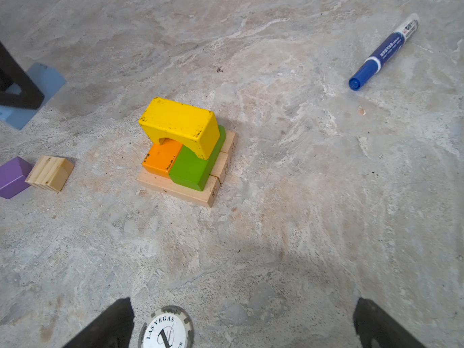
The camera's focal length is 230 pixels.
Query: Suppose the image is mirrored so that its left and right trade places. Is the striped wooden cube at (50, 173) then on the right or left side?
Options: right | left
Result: right
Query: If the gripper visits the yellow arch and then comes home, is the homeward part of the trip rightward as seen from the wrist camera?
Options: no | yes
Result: yes
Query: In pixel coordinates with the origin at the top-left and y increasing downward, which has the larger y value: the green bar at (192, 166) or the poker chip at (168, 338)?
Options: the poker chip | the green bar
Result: the poker chip
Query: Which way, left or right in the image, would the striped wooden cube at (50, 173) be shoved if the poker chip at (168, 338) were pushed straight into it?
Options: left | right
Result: left
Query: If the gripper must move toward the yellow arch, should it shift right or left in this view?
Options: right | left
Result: left
